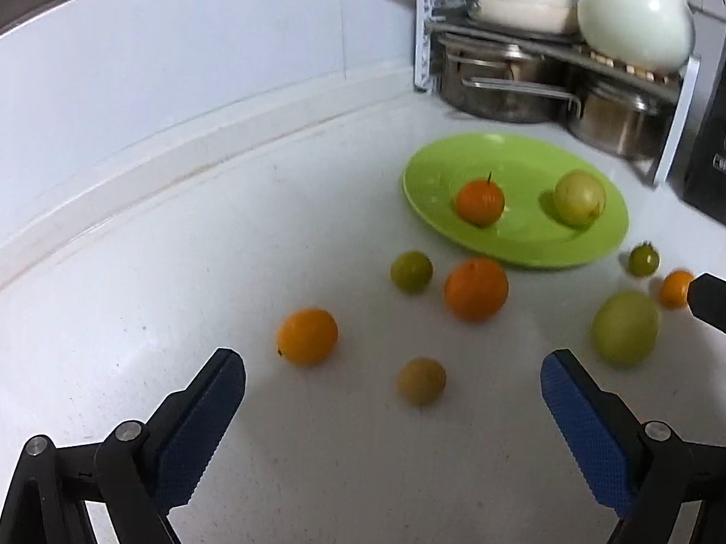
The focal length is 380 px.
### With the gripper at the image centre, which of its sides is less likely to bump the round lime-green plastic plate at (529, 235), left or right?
Left.

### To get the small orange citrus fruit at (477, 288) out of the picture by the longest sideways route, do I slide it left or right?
Left.

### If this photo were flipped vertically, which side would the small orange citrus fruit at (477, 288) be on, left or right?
Right.

